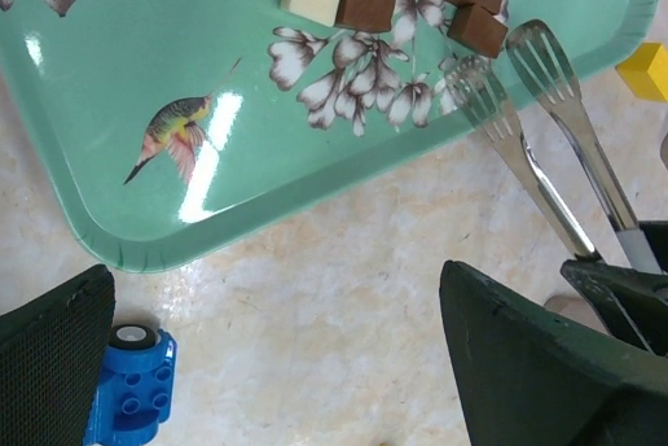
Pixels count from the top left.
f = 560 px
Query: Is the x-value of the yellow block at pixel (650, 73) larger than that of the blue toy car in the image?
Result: Yes.
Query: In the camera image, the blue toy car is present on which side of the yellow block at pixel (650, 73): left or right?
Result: Left.
